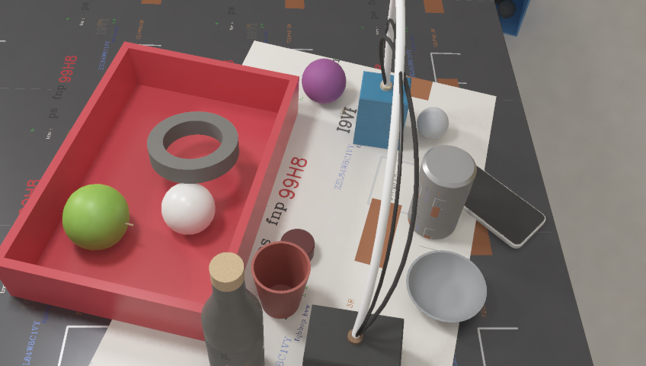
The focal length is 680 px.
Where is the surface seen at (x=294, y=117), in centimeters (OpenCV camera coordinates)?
(-4.2, -9.5, 98.8)

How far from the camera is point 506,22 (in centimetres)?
252.2

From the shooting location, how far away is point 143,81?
3.336 ft

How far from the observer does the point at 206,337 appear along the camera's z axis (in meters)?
0.660

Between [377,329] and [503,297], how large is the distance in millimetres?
204

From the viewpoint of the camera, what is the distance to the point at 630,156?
2162mm

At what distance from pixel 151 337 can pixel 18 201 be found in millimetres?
274

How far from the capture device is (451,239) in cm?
89.1

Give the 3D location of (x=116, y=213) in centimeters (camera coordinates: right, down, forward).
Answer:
(-24.6, 3.6, 80.8)

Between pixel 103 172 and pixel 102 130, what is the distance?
0.062m

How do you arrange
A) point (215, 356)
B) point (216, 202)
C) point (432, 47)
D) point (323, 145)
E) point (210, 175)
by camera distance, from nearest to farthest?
point (215, 356) → point (210, 175) → point (216, 202) → point (323, 145) → point (432, 47)

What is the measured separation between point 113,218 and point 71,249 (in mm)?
90

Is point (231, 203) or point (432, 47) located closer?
point (231, 203)

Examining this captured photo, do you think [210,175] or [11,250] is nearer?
[11,250]

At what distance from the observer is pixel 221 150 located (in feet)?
2.797

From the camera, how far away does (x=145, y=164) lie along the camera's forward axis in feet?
3.065

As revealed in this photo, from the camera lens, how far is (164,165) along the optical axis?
0.830m

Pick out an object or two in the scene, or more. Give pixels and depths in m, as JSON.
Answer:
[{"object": "bottle", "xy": [232, 316], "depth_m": 0.622}, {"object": "cup", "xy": [281, 275], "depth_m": 0.819}, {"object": "phone", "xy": [502, 210], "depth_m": 0.914}]
